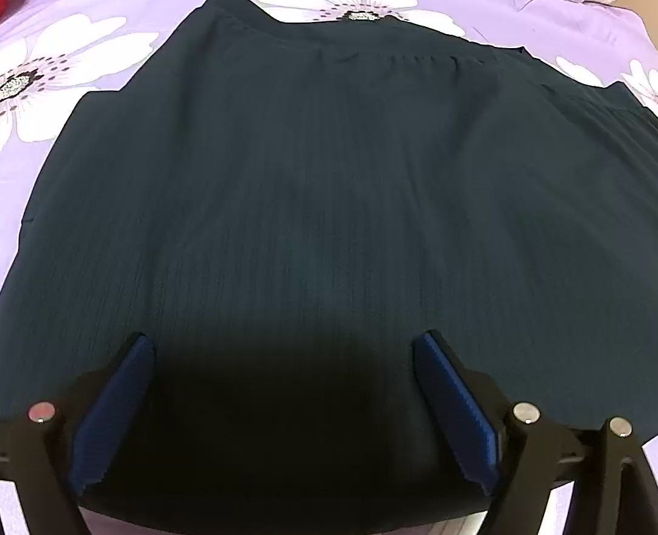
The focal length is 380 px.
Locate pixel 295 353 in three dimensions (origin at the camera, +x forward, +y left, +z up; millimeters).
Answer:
(112, 10, -26)

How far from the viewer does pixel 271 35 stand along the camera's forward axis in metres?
0.223

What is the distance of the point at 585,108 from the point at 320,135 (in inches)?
9.58

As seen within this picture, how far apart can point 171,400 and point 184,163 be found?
0.316 feet

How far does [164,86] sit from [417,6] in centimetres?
36.4

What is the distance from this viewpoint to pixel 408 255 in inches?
5.42

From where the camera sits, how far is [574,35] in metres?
0.453

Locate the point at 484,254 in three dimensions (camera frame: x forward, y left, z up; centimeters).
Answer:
(14.4, -6.4, 0.4)

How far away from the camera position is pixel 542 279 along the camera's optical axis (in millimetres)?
141

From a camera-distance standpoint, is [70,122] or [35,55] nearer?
[70,122]

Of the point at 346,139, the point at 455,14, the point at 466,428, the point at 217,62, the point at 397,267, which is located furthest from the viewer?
the point at 455,14

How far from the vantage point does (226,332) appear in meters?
0.111

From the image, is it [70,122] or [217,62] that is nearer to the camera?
[70,122]

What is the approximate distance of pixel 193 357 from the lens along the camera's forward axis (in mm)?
105

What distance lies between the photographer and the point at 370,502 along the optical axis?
0.094m

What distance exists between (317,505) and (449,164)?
0.153 m

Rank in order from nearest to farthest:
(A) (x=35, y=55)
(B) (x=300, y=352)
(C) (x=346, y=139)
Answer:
(B) (x=300, y=352)
(C) (x=346, y=139)
(A) (x=35, y=55)

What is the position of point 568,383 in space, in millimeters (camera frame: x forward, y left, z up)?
(117, -92, -45)

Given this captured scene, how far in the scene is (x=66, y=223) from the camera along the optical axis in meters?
0.115

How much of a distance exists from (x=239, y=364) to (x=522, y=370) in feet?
0.319

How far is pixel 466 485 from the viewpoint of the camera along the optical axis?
0.323 ft

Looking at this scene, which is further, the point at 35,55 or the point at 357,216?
the point at 35,55

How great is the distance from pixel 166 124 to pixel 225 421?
0.429 ft
